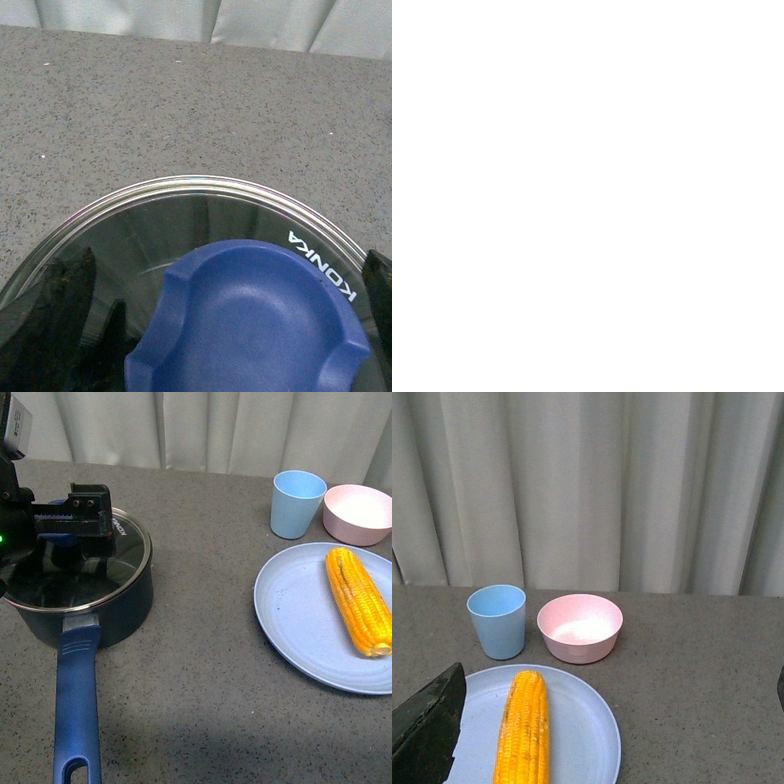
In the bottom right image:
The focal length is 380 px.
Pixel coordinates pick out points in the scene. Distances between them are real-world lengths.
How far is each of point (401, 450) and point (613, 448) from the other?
0.316 meters

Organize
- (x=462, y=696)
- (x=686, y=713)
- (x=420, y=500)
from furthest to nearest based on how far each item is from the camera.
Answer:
(x=420, y=500)
(x=686, y=713)
(x=462, y=696)

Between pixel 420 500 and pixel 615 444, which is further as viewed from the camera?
pixel 420 500

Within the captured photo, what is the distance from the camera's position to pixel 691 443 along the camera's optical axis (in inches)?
22.07

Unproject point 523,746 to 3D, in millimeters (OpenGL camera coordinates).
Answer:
(-60, -146, -349)

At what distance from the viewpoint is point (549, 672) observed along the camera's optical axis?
0.468 m

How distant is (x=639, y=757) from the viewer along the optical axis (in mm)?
394

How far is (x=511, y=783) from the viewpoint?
0.318 m

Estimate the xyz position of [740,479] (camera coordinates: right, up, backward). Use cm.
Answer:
(23.8, 16.8, -59.2)

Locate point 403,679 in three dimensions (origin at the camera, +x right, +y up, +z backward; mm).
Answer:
(-243, -121, -494)

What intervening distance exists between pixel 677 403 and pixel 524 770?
0.498 m

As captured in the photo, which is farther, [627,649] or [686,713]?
[627,649]

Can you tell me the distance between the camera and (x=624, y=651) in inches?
21.34

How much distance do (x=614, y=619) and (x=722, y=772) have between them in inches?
9.52

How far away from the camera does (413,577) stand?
2.270 ft

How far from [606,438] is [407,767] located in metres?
0.557

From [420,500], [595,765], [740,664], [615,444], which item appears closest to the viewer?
[595,765]

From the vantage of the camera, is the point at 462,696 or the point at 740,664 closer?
the point at 462,696

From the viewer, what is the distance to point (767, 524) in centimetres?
65.3

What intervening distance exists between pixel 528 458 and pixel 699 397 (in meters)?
0.261

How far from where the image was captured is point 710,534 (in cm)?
65.6

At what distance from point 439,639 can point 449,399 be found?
0.342 meters

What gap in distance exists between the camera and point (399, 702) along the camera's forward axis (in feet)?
1.510
